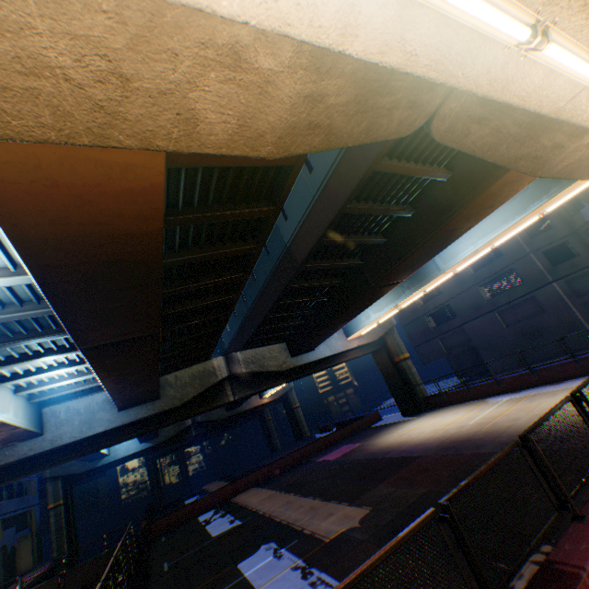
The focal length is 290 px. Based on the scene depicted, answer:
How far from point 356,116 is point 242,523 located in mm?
18353

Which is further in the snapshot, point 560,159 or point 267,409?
point 267,409

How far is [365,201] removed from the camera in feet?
33.4

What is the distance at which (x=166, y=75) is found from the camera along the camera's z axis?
2.45 metres

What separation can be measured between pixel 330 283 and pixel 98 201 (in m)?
11.8

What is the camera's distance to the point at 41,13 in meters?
1.89

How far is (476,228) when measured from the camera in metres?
14.5

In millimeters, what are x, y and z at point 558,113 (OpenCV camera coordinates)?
(3560, -2442, 3977)

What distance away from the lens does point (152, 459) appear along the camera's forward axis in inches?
2943

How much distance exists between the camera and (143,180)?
13.8 feet

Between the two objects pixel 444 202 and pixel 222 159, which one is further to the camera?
pixel 444 202

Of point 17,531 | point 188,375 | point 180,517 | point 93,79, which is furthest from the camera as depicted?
point 17,531

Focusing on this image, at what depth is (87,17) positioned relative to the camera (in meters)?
1.98

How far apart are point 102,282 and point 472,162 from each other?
10.6m

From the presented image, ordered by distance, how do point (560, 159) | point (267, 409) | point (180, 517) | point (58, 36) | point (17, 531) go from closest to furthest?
point (58, 36), point (560, 159), point (180, 517), point (17, 531), point (267, 409)

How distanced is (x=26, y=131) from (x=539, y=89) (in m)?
5.24

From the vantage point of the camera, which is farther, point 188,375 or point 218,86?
point 188,375

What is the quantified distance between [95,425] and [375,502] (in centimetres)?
1449

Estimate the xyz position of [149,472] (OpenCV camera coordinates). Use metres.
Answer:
(-36.15, 44.41, 73.44)

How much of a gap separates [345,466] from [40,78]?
2035cm

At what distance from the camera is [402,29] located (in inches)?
87.0

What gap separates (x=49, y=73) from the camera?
2.16m

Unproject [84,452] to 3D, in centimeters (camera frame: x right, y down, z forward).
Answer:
(-1154, 866, 1616)
